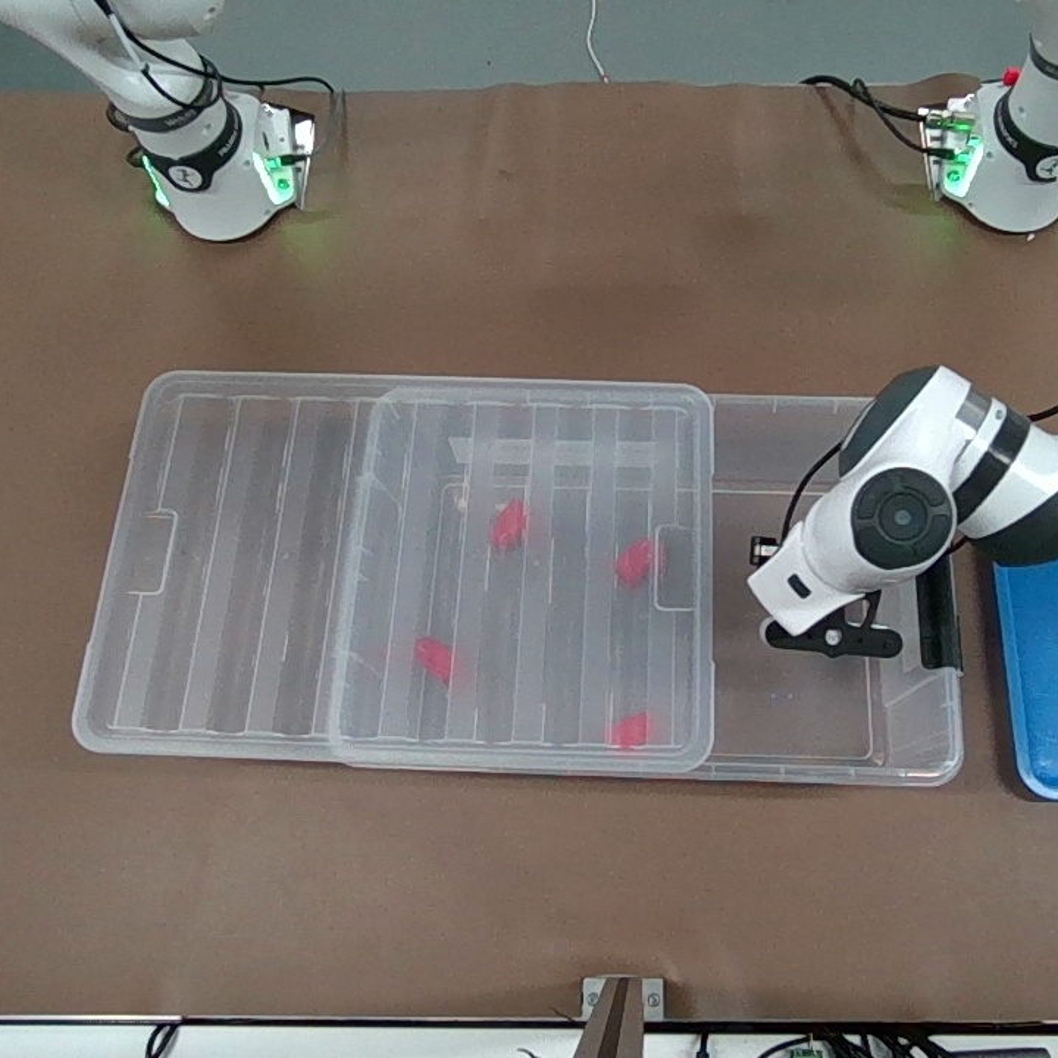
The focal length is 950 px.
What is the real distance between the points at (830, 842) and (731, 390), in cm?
55.8
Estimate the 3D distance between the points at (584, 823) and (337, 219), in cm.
87.8
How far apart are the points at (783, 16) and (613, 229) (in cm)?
164.1
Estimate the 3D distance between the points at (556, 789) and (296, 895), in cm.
29.6
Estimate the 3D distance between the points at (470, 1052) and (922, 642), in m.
0.615
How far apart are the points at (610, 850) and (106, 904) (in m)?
0.540
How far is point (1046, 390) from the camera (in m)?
1.206
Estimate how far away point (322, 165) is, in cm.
134.5
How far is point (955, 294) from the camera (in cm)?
125.6
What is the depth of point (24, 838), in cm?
103.4
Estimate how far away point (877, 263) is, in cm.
127.6
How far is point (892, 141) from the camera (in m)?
1.341
